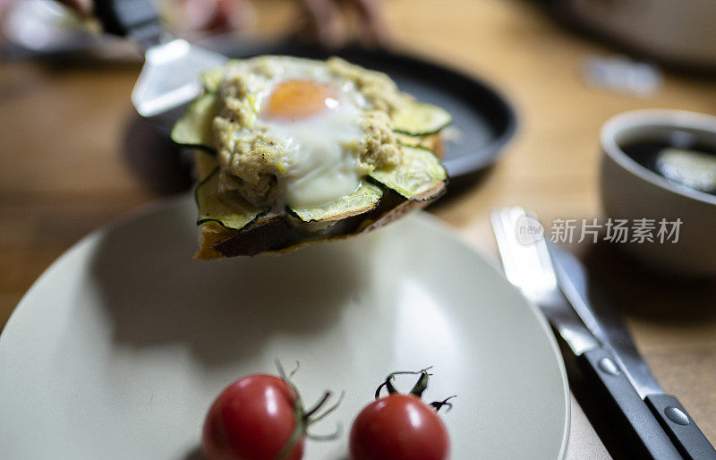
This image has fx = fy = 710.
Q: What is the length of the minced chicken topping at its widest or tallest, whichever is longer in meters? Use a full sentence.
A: The span of the minced chicken topping along its longest direction is 0.082 metres.
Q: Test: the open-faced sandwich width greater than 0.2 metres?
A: no
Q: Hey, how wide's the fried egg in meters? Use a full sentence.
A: The fried egg is roughly 0.053 metres across.
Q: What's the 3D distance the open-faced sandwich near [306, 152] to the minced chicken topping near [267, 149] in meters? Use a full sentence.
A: A straight line from the open-faced sandwich near [306, 152] to the minced chicken topping near [267, 149] would be 0.016 metres long.
